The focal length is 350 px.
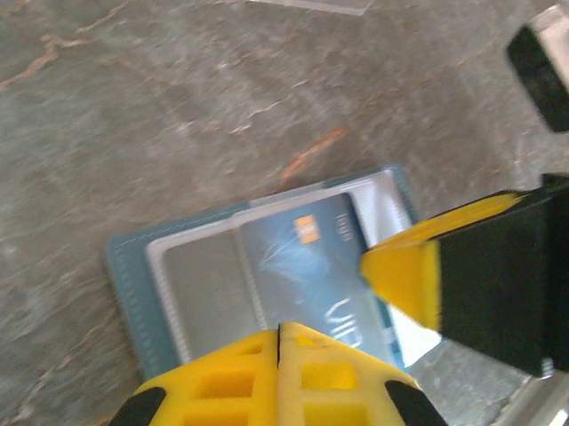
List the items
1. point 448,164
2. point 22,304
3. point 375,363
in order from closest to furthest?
point 375,363
point 22,304
point 448,164

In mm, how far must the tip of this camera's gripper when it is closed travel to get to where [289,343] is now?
16

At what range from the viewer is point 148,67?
143 mm

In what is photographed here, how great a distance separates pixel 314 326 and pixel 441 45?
25.0cm

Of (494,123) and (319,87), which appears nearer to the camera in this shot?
(319,87)

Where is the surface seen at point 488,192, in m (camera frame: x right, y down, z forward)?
(0.158, -0.017, 0.263)

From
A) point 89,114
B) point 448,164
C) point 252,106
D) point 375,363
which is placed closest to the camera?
point 375,363

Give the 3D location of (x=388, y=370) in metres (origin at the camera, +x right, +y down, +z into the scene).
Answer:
(0.021, 0.030, 0.067)

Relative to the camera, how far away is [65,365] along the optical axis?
0.108 m

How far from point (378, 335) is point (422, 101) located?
169mm

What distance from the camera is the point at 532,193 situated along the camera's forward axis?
0.126m

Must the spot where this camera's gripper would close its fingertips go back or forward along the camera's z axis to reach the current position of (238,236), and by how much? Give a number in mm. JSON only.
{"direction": "forward", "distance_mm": 41}

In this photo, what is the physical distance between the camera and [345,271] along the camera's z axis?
0.149 m

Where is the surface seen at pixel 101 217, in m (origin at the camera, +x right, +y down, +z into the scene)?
(-0.063, 0.001, 0.122)

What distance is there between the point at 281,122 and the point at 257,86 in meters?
0.021

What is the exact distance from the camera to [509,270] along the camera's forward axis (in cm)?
11.2

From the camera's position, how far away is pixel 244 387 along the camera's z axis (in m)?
0.072

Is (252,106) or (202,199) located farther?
(252,106)

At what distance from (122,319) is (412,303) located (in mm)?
104

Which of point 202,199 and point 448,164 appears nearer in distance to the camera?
point 202,199

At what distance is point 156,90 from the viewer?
0.142m

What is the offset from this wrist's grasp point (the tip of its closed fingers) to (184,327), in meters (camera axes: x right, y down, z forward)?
(-0.036, 0.007, 0.034)

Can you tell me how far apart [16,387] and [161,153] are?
0.289ft

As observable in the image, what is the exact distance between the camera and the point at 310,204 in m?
0.148

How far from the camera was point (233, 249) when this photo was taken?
13.3cm

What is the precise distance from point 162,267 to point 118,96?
0.068 metres

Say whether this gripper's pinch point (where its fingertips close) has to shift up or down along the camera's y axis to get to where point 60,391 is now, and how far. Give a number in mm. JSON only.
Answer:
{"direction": "down", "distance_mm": 20}
